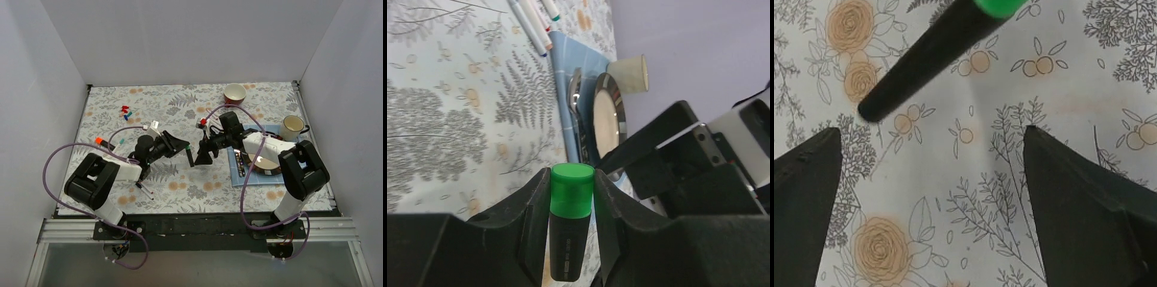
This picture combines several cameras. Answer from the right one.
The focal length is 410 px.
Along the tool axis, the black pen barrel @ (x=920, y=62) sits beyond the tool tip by 1.5 centimeters.
